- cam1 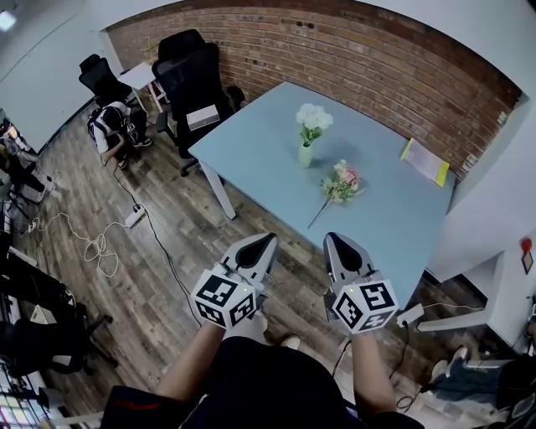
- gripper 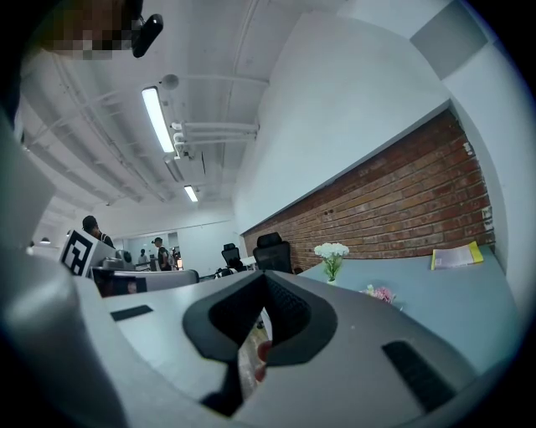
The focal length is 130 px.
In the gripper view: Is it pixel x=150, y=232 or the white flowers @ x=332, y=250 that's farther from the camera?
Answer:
pixel x=150, y=232
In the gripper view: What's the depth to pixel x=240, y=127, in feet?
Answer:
5.8 ft
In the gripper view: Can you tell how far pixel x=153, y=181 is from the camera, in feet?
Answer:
10.2 ft
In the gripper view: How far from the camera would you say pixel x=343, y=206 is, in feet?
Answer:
3.1 ft
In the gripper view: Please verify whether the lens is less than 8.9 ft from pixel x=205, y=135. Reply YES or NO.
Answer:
YES
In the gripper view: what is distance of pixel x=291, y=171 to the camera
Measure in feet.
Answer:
4.3 ft
